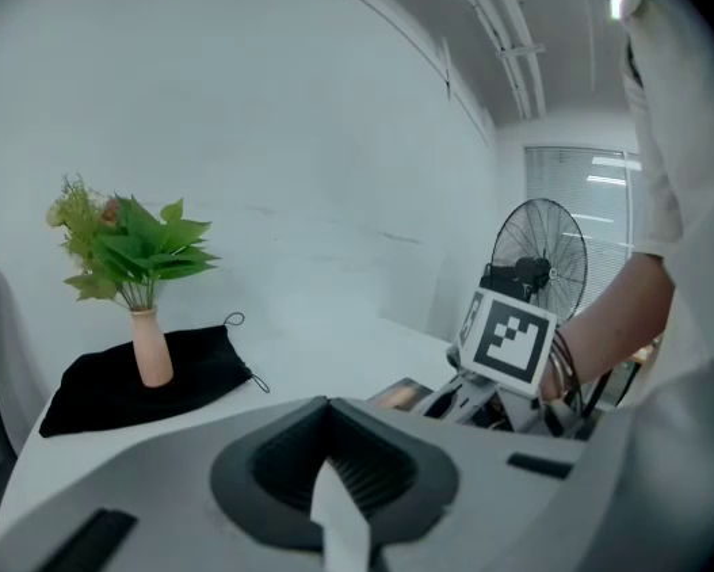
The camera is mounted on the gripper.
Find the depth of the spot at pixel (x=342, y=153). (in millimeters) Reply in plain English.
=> Estimated at 548 millimetres.
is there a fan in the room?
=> yes, there's a black fan standing near the window.
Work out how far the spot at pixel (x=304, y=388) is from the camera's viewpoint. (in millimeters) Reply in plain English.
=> Somewhere near 310 millimetres.
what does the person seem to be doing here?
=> working at a table with hand-held grippers
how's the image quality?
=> it's a bit soft with strong wide-angle distortion, but the lighting is even enough to see things.
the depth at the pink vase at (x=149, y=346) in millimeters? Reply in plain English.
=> That's 206 millimetres.
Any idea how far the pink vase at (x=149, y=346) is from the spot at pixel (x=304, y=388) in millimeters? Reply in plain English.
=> Just about 258 millimetres.
